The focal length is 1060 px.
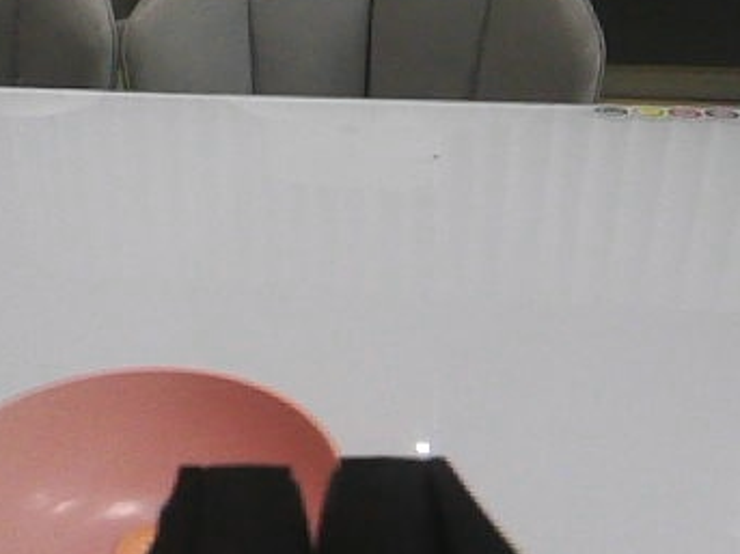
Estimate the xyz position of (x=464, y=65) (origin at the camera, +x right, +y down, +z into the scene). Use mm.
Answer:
(99, -221, 1117)

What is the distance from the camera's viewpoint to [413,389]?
49.6 cm

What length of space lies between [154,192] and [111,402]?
1.074 ft

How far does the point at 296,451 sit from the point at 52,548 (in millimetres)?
92

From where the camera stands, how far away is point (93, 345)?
516 mm

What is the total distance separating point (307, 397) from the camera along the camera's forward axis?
48.5cm

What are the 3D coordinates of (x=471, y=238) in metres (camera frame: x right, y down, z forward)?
(0.061, -0.024, 0.648)

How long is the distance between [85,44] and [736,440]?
2.609 feet

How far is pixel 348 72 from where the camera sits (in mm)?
1159

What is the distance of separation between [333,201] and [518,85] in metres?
0.442

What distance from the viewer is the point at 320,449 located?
0.361 metres

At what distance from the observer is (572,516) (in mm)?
422

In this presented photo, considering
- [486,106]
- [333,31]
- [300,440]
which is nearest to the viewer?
[300,440]

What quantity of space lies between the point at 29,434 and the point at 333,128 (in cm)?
49.1

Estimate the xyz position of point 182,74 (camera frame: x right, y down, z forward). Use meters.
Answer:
(-0.194, -0.210, 1.085)

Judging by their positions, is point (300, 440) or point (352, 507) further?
point (300, 440)

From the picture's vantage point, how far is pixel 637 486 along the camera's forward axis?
441 mm

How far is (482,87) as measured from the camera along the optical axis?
1106mm

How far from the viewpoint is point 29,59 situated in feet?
3.649

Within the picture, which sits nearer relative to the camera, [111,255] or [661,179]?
[111,255]

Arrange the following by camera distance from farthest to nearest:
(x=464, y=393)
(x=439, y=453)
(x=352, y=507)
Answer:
(x=464, y=393) → (x=439, y=453) → (x=352, y=507)

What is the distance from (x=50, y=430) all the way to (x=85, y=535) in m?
0.040

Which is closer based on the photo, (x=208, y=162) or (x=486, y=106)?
(x=208, y=162)
